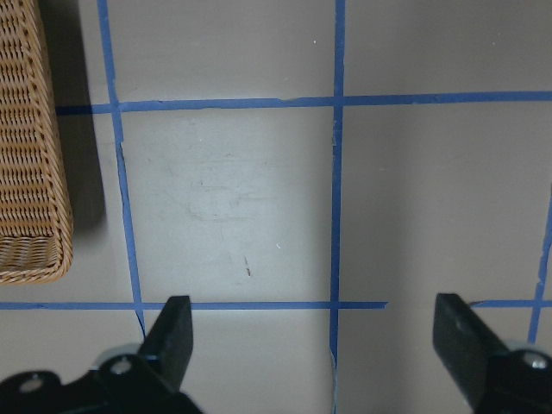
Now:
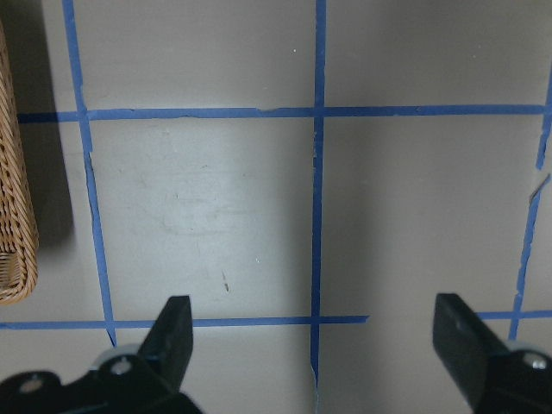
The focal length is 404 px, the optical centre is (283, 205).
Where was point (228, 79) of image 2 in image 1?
[251, 71]
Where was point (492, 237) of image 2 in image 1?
[512, 225]
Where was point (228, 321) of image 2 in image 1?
[250, 305]
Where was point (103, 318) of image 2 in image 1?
[131, 300]
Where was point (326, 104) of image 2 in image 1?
[345, 94]
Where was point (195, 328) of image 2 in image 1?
[217, 312]
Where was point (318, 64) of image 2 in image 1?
[337, 54]
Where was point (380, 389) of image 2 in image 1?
[399, 375]
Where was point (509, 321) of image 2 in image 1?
[530, 309]
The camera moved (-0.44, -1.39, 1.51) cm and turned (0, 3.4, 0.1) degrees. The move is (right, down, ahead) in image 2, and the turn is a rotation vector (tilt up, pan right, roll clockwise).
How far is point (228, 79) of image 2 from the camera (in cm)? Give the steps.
Same point in image 1: (251, 71)
Lens distortion: small
Corrected for the turn = (251, 71) rotated by (0, -3.4, -0.1) degrees = (226, 70)
Parallax in y = 70 - 79 = -9 px, too small to triangulate
Depth ~ 39.9 cm
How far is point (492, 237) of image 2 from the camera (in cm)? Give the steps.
Same point in image 1: (512, 225)
Lens distortion: small
Corrected for the turn = (512, 225) rotated by (0, -3.4, -0.1) degrees = (481, 224)
Parallax in y = 224 - 237 = -13 px
Pixels from centre = 224 - 205 = 19 px
Depth = (focal length * move down - pixels from centre * move ahead) / parallax = (404 * (-1.39) - 19 * 1.51) / (-13) = (-561.56 - 28.69) / (-13) = -590.25 / (-13) = 45.4 cm
